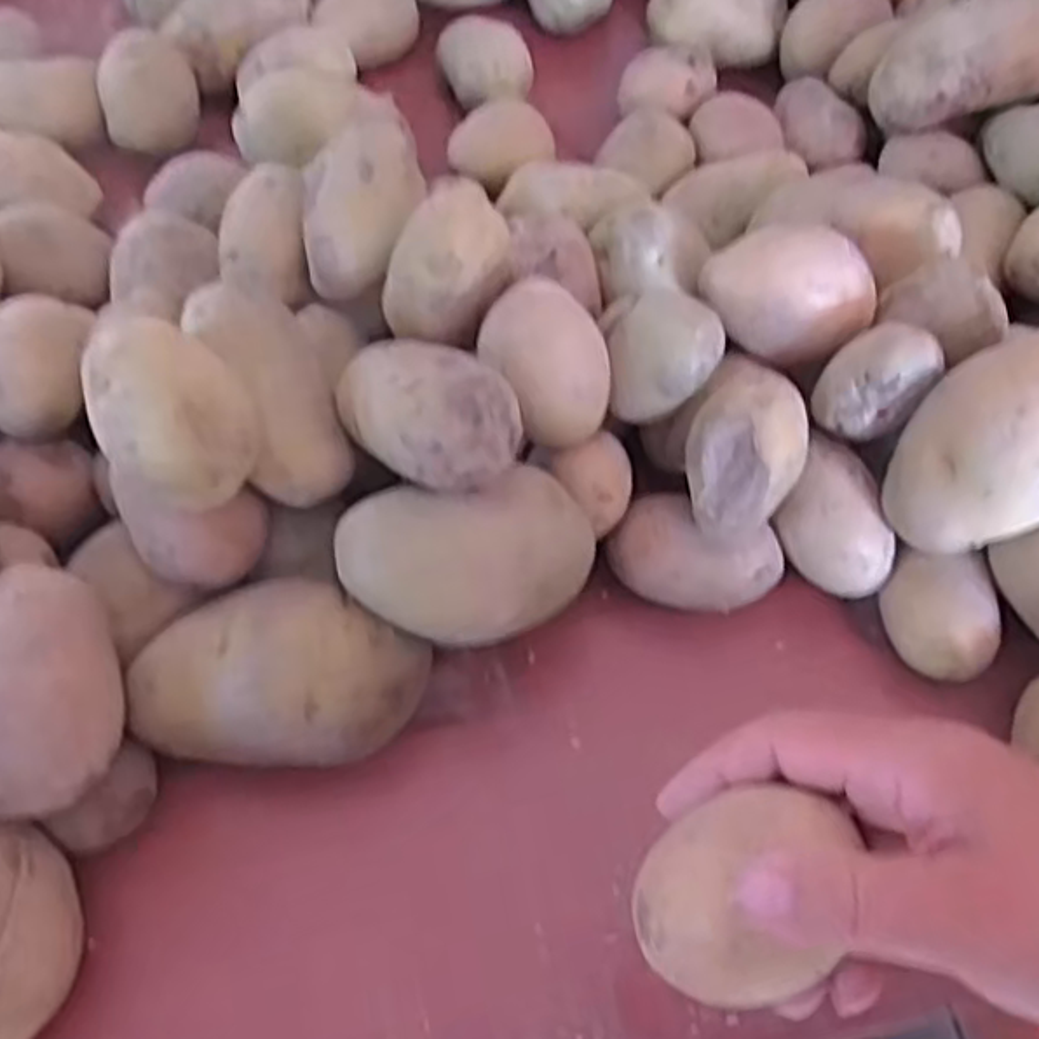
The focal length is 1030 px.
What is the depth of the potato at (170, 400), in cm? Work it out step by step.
Opposite edges: (170, 322), (170, 503)
Actual size ≈ 5.9 cm
Apparent size = 503 - 322 = 181 px
Depth = focal length · actual size / apparent size = 1030 · 5.9 / 181 = 33.6 cm
